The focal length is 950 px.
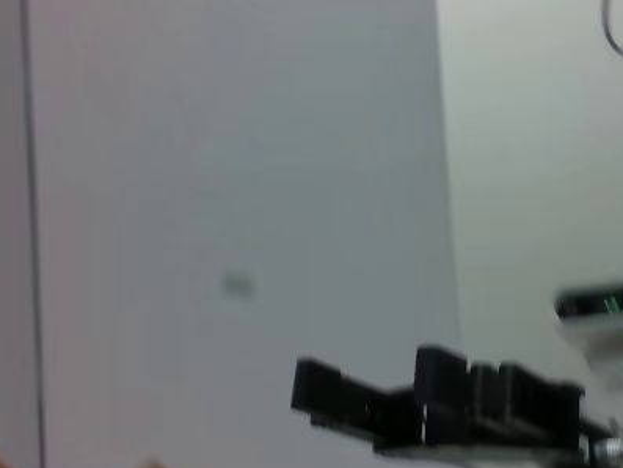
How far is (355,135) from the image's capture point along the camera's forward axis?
88.3cm

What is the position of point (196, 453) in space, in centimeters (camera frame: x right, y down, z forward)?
(-10.9, 20.9, 92.5)

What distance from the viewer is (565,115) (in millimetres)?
1797

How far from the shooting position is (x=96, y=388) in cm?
93.8

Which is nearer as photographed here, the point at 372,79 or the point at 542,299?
the point at 372,79

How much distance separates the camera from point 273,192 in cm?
89.9

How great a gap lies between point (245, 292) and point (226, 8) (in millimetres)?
268

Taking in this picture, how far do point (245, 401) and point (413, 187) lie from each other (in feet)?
0.846

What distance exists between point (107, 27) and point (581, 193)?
3.724ft

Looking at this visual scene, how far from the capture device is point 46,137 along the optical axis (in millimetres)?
937

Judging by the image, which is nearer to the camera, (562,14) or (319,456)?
(319,456)

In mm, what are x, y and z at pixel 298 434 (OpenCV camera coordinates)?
(-12, 189, 906)

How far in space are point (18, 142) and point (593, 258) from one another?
120.9 centimetres

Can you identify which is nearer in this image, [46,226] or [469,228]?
[46,226]

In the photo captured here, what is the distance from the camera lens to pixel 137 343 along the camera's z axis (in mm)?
931

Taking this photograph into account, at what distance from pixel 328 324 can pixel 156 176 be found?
0.711ft

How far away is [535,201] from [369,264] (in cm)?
100.8

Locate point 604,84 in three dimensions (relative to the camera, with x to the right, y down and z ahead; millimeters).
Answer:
(553, -283, 1781)

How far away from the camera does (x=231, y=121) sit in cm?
90.2

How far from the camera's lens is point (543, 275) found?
1.821 meters

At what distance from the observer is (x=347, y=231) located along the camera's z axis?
34.97 inches
